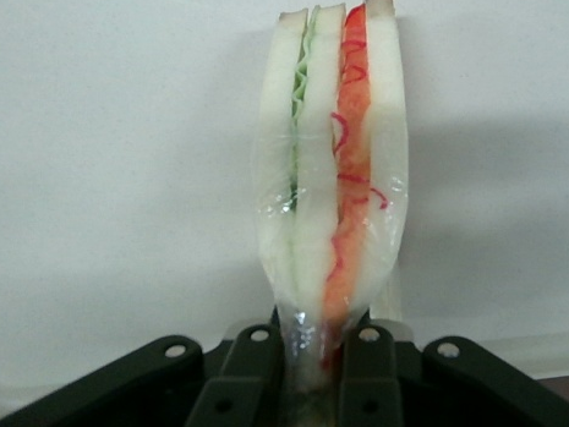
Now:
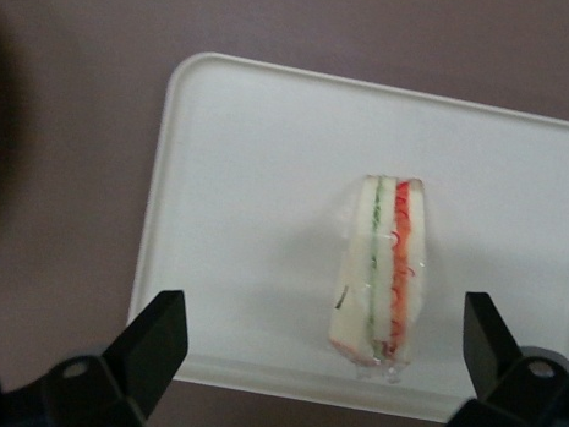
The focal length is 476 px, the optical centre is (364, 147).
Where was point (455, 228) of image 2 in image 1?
[429, 75]
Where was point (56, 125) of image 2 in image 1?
out of view
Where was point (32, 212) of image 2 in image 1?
out of view
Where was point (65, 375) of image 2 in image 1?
on the gripper
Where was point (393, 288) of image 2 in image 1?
[336, 205]
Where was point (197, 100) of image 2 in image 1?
out of view
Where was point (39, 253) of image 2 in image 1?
out of view
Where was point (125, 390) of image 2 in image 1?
on the gripper
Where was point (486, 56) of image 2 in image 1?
out of view
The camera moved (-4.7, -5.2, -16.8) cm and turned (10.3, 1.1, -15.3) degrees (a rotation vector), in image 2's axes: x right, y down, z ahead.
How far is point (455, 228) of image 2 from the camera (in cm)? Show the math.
In image 1: (429, 75)
Lens distortion: small
Without the rotation = (429, 75) rotated by (-10.3, -1.1, 15.3) degrees = (425, 178)
Parallax in y = 178 - 228 = -50 px
Pixels from centre = 178 - 147 = 31 px
Depth = (focal length · move down - pixels from centre · move ahead) / parallax = (476 · (-5.2) - 31 · (-16.8)) / (-50) = (-2475.2 - (-520.8)) / (-50) = -1954.4 / (-50) = 39.1 cm
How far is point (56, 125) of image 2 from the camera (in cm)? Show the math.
In image 1: out of view, so can't triangulate
Estimated depth ≈ 37.8 cm
